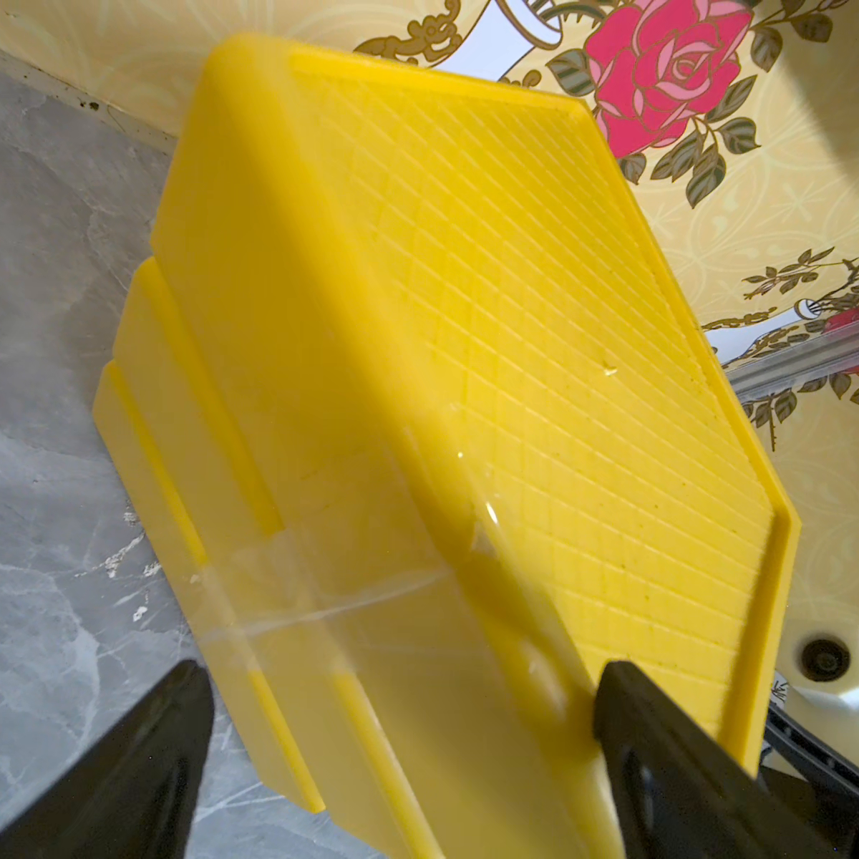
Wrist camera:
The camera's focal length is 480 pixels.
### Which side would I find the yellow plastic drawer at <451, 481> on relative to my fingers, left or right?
Right.

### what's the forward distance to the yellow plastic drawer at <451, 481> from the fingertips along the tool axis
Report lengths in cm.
1.3 cm.

